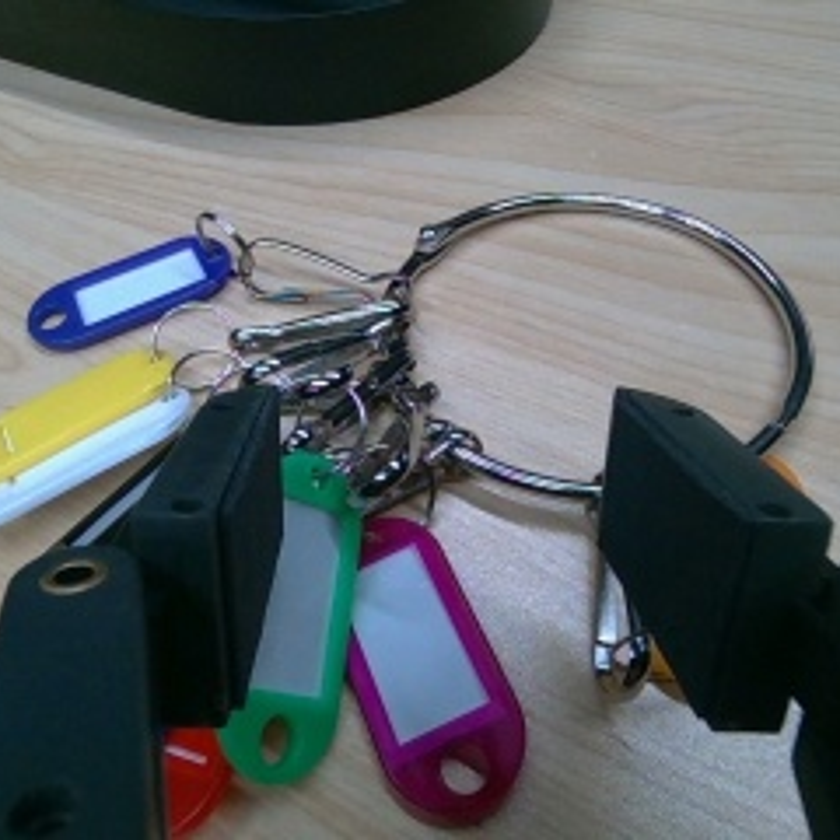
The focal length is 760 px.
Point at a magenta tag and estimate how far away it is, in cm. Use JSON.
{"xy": [439, 708], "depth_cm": 11.2}
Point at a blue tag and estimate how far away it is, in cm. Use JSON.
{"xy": [127, 292], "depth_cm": 17.1}
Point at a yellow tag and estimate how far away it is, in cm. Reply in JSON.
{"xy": [127, 383], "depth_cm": 14.9}
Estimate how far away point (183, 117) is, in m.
0.220
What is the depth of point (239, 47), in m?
0.196
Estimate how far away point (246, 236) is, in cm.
18.6
